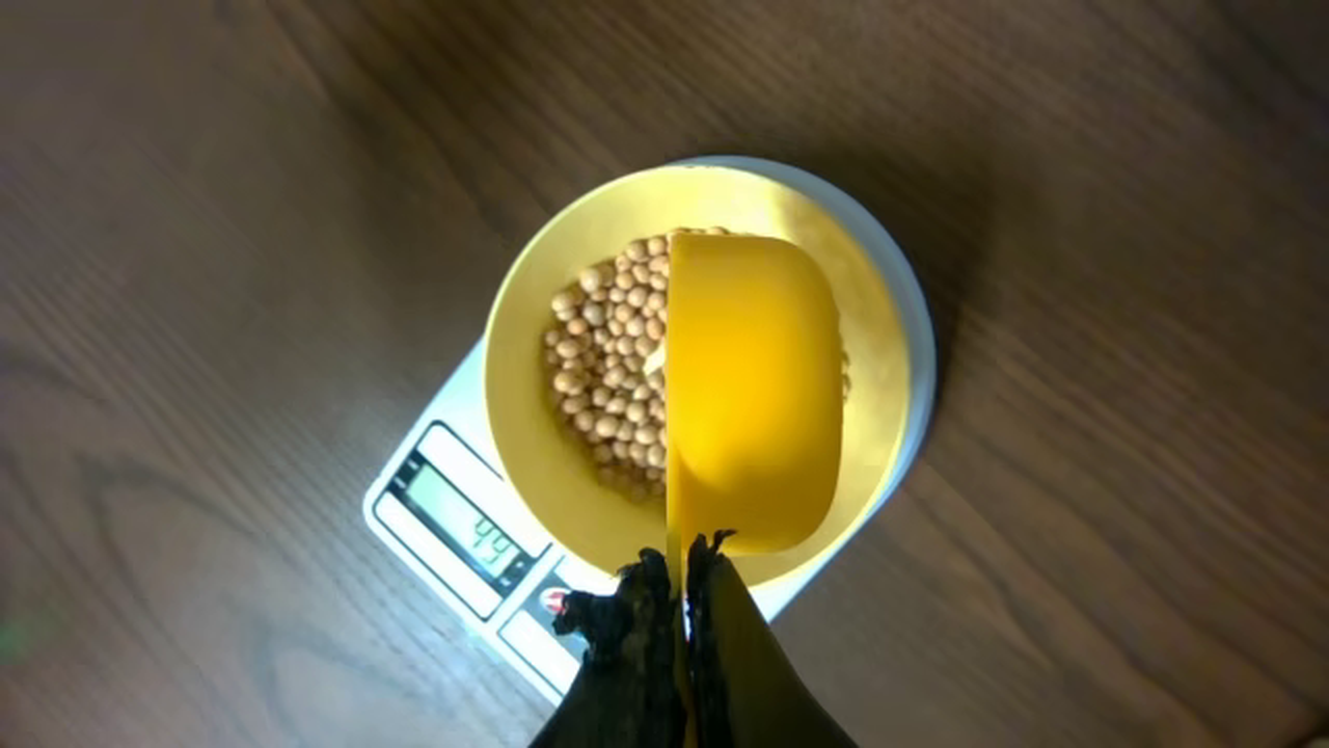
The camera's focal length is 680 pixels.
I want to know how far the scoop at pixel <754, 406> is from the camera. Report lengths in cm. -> 11.1
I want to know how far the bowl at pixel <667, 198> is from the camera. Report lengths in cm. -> 19.6
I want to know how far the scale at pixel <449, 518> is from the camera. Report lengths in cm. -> 27.1
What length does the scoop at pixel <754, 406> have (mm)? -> 56
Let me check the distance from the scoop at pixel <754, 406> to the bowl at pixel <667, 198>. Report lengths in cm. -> 10.3
